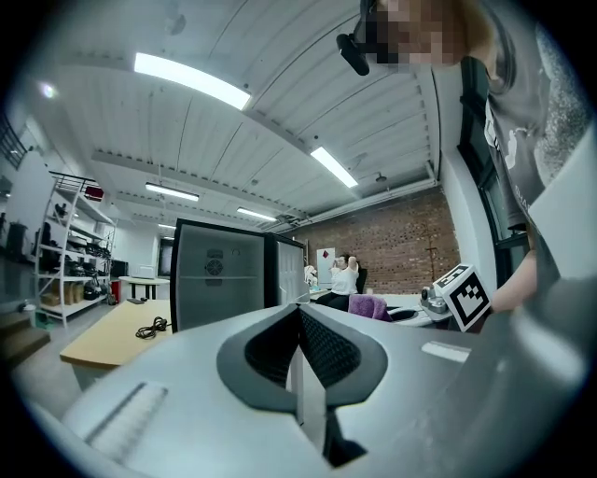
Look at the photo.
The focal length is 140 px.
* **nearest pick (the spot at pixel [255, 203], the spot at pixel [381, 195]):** The spot at pixel [381, 195].
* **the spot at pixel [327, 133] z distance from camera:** 1.73 meters.
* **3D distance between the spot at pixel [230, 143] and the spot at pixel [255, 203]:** 1.91 meters.
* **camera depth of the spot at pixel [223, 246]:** 0.74 meters.
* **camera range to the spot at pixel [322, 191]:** 3.34 meters.
